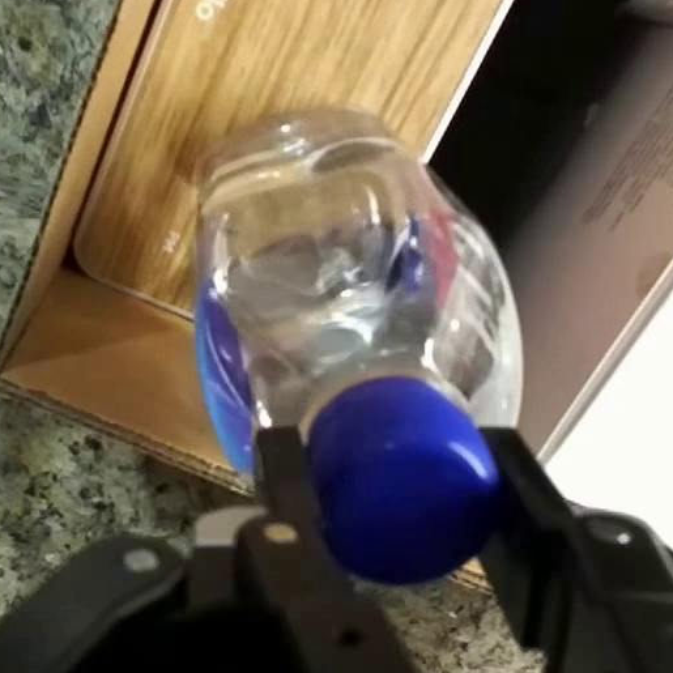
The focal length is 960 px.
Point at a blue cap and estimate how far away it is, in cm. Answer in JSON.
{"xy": [400, 456], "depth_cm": 14.7}
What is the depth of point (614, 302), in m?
0.281
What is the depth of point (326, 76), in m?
0.293
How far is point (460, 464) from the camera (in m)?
0.148
